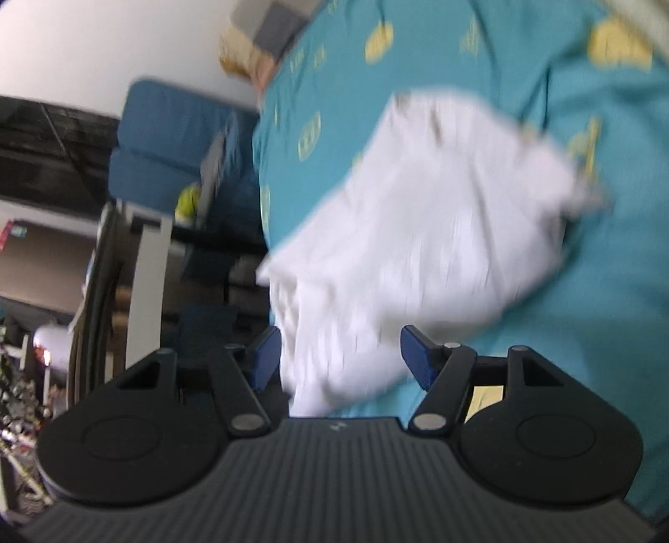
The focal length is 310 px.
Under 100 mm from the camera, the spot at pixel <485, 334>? Nope
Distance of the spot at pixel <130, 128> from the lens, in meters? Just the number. 1.114
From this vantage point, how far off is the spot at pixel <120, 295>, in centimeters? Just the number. 67.0
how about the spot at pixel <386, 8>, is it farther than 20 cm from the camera Yep
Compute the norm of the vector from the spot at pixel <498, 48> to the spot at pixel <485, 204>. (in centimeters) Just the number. 20.7
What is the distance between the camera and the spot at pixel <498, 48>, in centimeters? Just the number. 23.1
